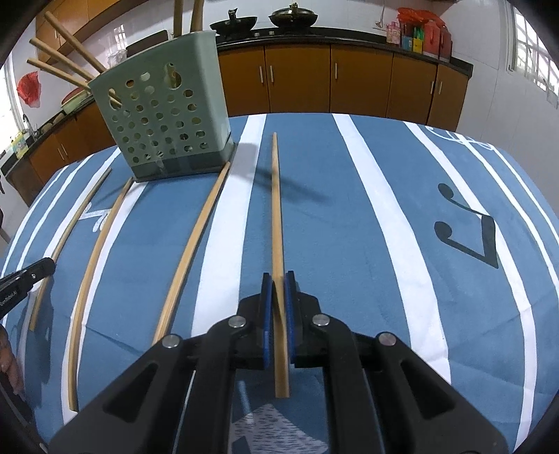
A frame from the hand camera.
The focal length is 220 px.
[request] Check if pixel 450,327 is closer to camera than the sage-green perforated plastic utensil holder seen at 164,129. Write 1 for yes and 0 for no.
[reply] 1
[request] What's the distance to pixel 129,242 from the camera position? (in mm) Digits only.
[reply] 160
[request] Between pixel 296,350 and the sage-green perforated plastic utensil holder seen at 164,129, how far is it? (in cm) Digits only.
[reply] 20.9
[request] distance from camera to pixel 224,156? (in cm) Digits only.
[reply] 20.5
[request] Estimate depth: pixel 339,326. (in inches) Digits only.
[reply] 2.7
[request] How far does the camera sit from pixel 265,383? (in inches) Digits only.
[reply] 3.6
